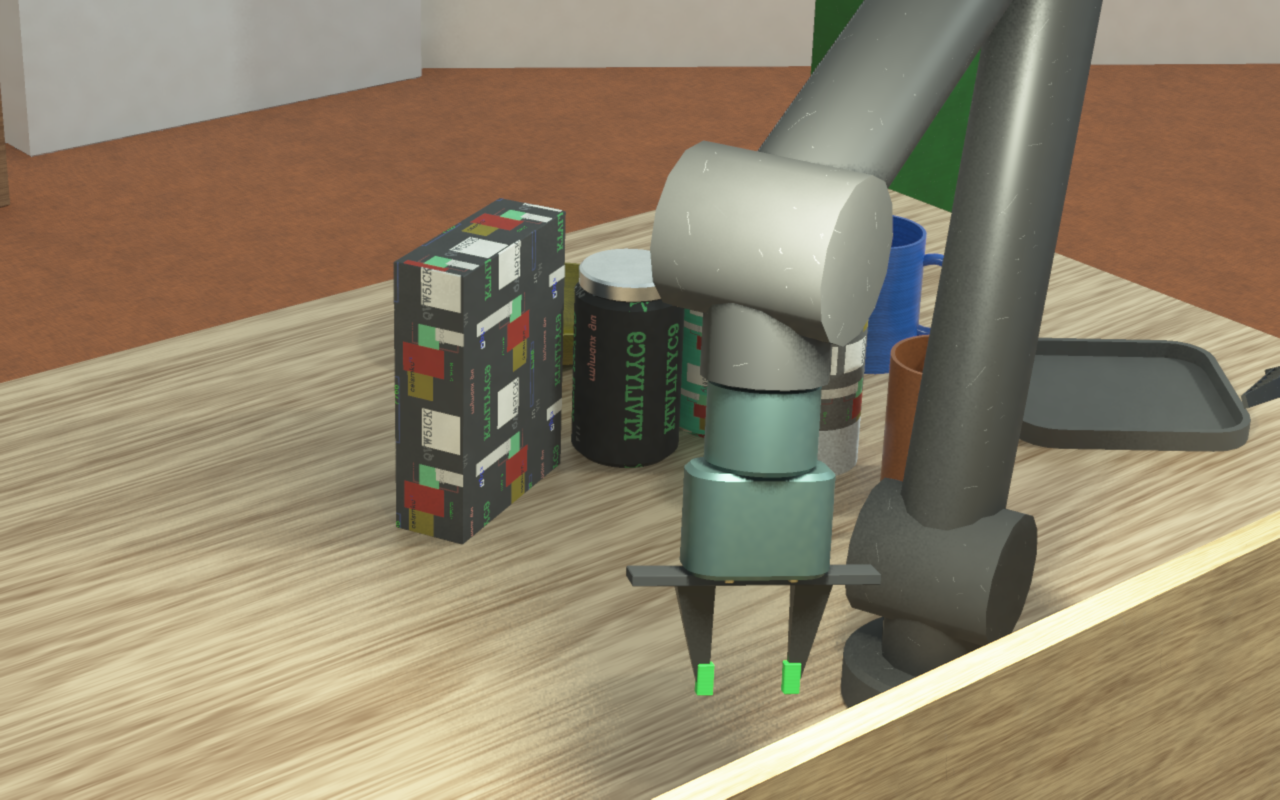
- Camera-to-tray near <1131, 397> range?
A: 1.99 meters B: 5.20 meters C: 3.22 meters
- A: 1.99 meters
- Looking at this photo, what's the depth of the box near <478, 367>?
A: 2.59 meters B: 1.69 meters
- B: 1.69 meters
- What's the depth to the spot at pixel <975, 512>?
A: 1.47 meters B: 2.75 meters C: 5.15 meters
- A: 1.47 meters
